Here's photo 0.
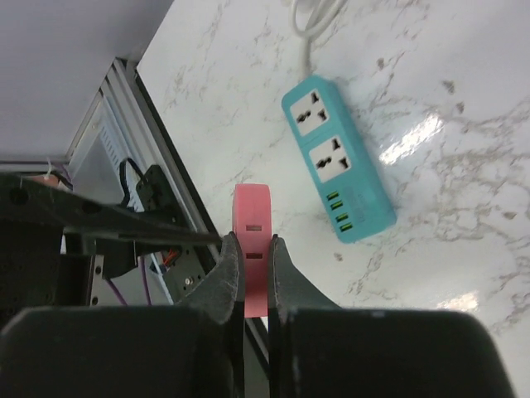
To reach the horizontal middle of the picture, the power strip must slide left.
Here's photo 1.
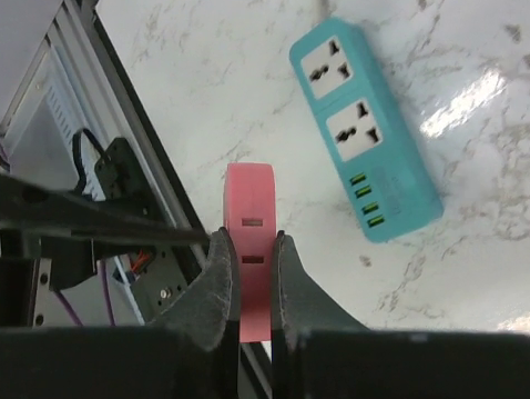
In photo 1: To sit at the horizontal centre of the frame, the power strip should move left.
